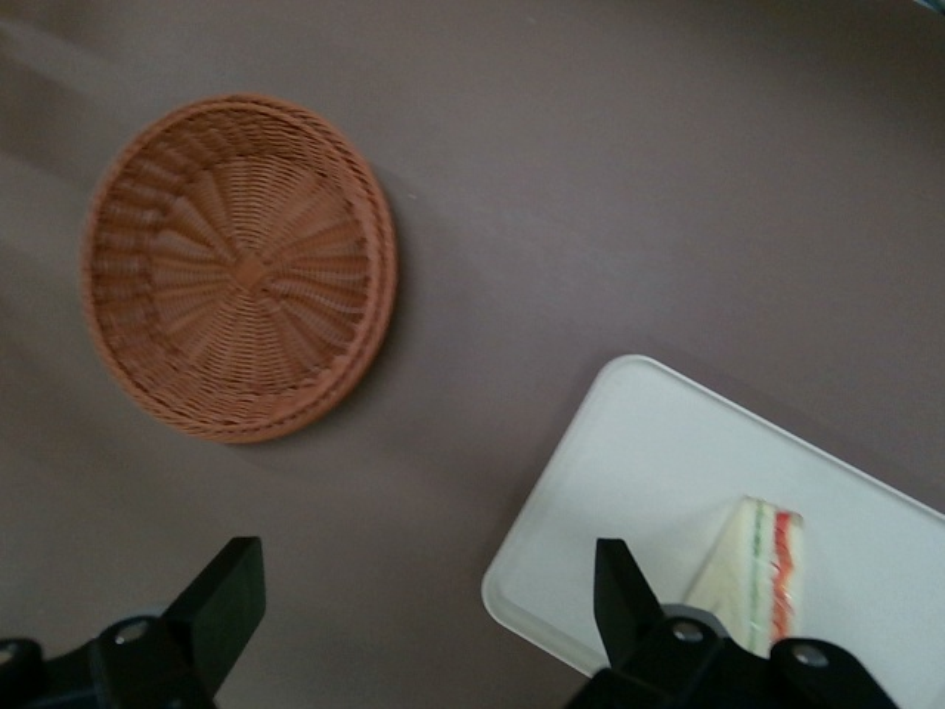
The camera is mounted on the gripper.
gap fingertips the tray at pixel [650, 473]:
364 mm
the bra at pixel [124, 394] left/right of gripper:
Not visible
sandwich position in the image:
[753, 570]
